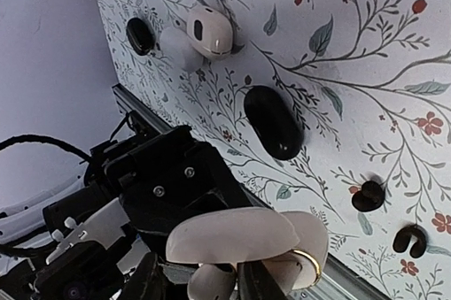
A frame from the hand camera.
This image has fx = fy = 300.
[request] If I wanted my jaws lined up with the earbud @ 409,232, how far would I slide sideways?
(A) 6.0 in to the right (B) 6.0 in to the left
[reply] A
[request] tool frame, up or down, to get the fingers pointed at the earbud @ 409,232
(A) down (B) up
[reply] A
